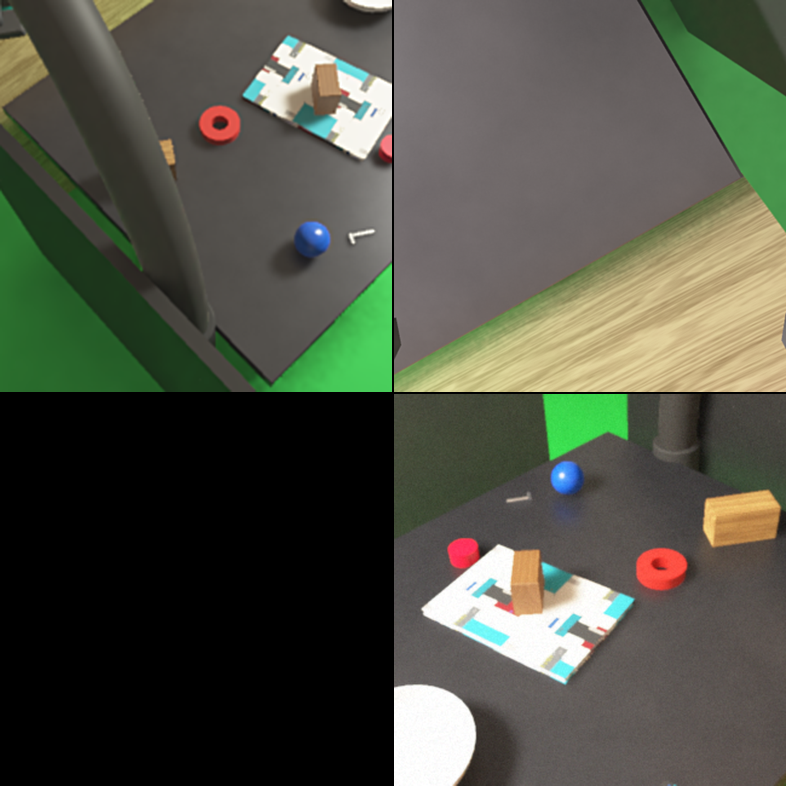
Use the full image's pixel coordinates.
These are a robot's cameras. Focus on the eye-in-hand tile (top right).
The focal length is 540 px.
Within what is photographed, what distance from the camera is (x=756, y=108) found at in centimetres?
94.8

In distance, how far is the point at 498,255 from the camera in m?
0.368

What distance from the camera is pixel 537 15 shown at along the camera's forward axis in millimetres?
307

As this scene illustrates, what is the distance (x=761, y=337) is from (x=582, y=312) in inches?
8.36

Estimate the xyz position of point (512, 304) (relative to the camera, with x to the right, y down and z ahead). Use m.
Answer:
(-0.055, 0.078, 0.384)

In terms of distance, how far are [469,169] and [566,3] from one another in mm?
119

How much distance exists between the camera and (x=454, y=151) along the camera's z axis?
1.113 ft

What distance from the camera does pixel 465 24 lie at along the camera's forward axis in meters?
0.309

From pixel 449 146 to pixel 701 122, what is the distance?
15.8cm

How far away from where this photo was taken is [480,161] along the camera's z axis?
342 mm

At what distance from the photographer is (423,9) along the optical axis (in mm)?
306

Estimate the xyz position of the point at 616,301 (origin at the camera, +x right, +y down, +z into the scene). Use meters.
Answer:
(0.026, 0.103, 0.524)

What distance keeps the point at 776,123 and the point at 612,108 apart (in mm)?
711

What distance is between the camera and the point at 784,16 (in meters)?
0.312

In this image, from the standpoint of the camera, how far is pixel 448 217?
357 mm

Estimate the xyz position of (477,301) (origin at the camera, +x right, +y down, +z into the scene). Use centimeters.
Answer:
(-8.0, 7.6, 38.3)
